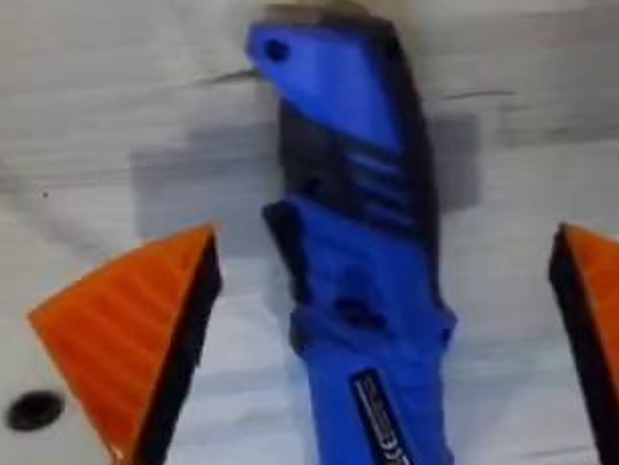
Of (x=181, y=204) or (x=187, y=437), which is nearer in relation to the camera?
(x=181, y=204)

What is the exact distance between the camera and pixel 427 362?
244 mm

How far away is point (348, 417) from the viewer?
248 millimetres

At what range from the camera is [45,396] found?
0.525 ft

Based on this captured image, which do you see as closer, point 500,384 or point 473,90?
point 473,90

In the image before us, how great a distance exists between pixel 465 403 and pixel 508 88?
12.8 centimetres

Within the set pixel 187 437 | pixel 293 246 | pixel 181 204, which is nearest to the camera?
pixel 293 246

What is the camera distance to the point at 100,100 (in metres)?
0.24

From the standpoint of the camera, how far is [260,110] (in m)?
0.25

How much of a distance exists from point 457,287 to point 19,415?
168 millimetres

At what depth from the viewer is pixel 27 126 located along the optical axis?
0.803ft

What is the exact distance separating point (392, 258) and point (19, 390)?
112 mm

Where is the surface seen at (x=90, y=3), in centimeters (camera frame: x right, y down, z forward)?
(-6.6, -7.0, 23.2)

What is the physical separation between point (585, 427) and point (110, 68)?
0.769 feet

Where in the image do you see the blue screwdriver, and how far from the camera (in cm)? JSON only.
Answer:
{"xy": [354, 309], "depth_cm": 23.4}

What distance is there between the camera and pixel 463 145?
0.844 feet

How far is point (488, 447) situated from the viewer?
0.31 metres

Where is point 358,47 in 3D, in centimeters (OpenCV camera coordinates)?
(1.4, -5.2, 20.8)
